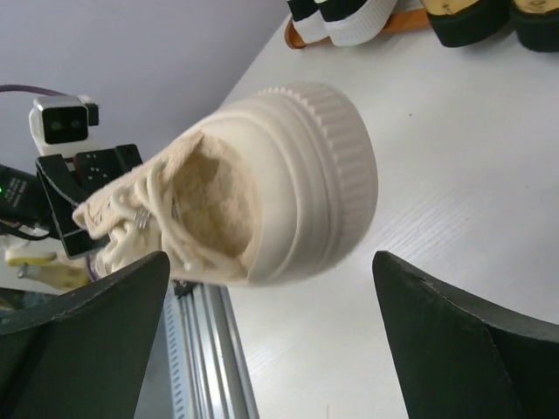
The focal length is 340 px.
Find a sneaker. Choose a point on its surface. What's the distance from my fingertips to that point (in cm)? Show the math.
Where the fingertips would meet: at (270, 258), depth ≈ 14.9 cm
Sneaker: at (265, 166), depth ≈ 13.9 cm
Ahead = object depth - fingertip depth = 13.9 - 14.9 = -1.0 cm
Right of the fingertips ≈ -0.2 cm
Down from the fingertips ≈ -3.9 cm
Distance = √(ahead² + right² + down²) = √((-1.0)² + (-0.2)² + (-3.9)²) = 4.0 cm
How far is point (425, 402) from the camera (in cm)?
9.8
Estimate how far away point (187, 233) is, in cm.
16.5
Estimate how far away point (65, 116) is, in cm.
32.6
